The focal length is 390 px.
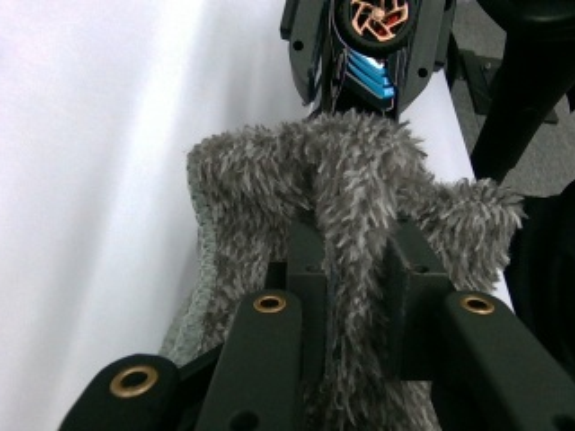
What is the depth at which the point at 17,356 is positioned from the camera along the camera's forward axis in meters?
0.164

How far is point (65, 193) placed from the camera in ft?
0.666

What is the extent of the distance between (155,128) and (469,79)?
1316 mm

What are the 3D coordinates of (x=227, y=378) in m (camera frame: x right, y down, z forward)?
(-0.008, 0.022, 0.052)

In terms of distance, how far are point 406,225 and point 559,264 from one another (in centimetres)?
25.5

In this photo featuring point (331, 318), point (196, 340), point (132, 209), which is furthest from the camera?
point (132, 209)

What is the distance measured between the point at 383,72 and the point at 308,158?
7.3cm

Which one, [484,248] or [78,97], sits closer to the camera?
[484,248]

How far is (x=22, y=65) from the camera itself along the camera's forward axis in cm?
24.3

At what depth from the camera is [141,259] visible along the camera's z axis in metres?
0.189

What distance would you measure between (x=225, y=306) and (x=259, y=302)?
31 mm

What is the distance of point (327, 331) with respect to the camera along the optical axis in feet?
0.255

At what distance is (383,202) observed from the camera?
0.080 meters

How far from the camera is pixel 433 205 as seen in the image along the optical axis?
94 mm

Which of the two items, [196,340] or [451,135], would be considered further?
[451,135]

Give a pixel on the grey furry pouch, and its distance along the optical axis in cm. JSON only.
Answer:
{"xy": [329, 189], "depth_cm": 8.4}

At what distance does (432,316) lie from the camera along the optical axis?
7.1 centimetres

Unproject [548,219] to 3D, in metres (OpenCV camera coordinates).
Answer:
(0.223, 0.004, 0.315)
